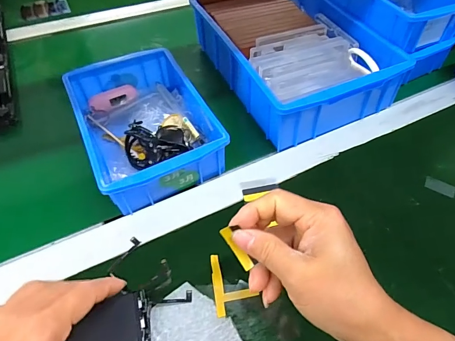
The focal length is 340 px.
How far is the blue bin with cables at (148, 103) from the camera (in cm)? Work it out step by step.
Edge pixels: (126, 54), (172, 195)
Real size ≈ 17.8 cm
Size in the image = √((172 − 126)² + (195 − 54)²) = 148 px
Distance = focal length × real size ÷ size in the image = 340 × 17.8 ÷ 148 = 40.9 cm
